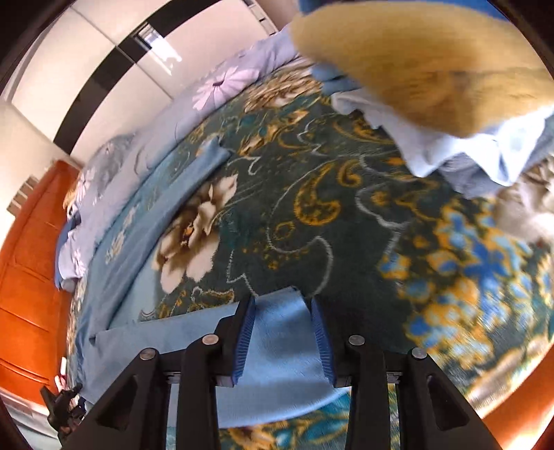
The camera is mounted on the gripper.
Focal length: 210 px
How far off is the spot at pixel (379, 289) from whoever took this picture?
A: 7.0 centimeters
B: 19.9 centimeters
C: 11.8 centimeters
C
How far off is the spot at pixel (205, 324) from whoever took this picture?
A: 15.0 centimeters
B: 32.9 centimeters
A
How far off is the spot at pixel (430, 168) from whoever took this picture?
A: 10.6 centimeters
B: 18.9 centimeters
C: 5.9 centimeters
A
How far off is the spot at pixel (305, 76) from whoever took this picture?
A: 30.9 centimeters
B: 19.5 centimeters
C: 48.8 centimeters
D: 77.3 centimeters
A
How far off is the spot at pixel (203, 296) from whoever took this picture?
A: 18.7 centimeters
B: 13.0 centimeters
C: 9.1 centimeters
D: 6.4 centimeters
A
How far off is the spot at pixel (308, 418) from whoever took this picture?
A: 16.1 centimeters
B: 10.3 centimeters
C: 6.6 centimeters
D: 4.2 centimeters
B
